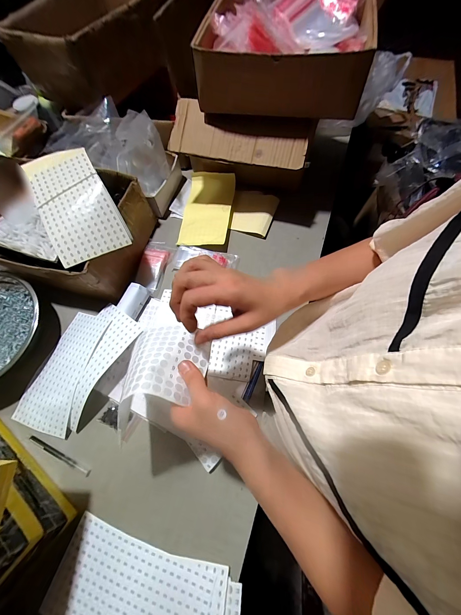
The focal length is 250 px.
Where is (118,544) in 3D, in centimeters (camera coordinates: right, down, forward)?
(-17.2, 36.6, 38.0)

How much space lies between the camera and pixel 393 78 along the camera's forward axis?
713 mm

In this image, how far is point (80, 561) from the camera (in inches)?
14.82

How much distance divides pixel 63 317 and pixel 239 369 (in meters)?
0.41

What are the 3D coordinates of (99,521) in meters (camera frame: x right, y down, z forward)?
(-0.211, 0.344, 0.397)

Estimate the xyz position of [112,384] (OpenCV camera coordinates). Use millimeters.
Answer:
(-227, 149, 474)

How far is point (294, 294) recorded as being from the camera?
30.1cm

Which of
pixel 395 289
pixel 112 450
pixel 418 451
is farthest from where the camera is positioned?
pixel 112 450

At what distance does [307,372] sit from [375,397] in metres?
0.09

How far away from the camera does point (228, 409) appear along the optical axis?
261mm

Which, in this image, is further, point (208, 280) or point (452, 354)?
point (208, 280)

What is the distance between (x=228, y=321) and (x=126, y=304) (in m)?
0.31

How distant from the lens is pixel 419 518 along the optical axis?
13.5 centimetres

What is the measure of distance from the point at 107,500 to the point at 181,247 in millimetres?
504

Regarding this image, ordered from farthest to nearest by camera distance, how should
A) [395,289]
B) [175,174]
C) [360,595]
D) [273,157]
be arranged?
[175,174] > [273,157] > [360,595] > [395,289]

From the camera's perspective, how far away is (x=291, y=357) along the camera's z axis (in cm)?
29.3

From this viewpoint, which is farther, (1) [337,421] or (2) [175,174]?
(2) [175,174]

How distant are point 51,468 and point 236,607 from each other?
360mm

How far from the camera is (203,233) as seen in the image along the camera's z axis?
1.987 ft

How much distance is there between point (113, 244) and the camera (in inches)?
18.31

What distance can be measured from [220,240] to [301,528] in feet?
1.69

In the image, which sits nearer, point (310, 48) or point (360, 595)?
point (360, 595)

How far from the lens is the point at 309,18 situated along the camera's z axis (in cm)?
44.0
